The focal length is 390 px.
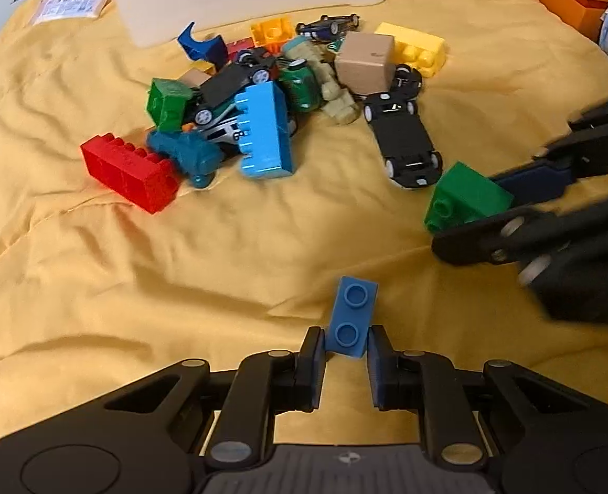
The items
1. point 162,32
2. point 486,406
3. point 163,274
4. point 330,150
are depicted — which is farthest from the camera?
point 162,32

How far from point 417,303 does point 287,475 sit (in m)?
0.133

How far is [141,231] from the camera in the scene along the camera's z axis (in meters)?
0.216

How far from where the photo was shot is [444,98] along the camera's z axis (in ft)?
0.790

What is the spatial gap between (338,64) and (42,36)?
1.386ft

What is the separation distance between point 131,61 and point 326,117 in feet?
0.685

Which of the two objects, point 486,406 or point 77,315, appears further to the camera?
point 77,315

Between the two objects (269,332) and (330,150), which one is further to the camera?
(330,150)

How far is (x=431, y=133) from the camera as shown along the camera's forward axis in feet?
0.744

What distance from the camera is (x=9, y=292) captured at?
0.205 m

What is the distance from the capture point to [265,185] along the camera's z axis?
8.74 inches

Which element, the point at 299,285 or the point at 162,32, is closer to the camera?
the point at 299,285

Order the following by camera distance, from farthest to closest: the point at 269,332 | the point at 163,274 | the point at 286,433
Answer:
the point at 163,274 > the point at 269,332 > the point at 286,433

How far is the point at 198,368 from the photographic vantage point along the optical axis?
93 millimetres

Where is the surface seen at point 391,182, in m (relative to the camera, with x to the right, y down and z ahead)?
(0.048, -0.036, 0.213)

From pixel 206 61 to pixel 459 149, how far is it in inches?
7.80

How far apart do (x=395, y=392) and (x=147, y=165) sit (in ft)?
0.585

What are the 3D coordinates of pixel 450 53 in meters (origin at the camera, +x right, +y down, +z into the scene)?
(0.111, -0.152, 0.264)

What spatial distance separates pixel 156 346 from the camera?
7.09 inches

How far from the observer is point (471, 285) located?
175 millimetres

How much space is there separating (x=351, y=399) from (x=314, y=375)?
0.224 feet

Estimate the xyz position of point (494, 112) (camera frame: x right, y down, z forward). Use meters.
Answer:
(0.126, -0.092, 0.230)

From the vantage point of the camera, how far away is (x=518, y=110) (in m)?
0.228
